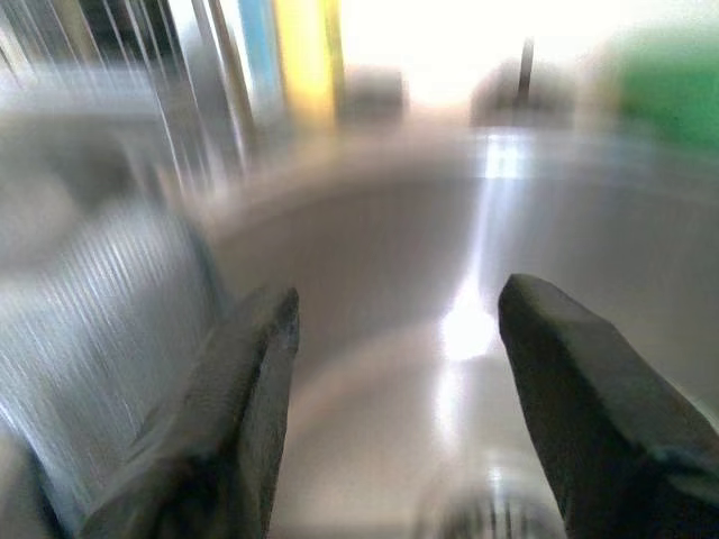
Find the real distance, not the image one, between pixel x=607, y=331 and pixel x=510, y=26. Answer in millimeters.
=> About 337 mm.
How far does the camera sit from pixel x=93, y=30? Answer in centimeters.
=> About 34.6 cm.
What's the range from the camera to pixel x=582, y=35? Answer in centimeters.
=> About 33.6 cm.
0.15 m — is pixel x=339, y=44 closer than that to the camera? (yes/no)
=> No.
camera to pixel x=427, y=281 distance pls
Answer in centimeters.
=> About 33.4 cm.
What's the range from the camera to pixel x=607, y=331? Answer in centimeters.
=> About 7.1 cm.
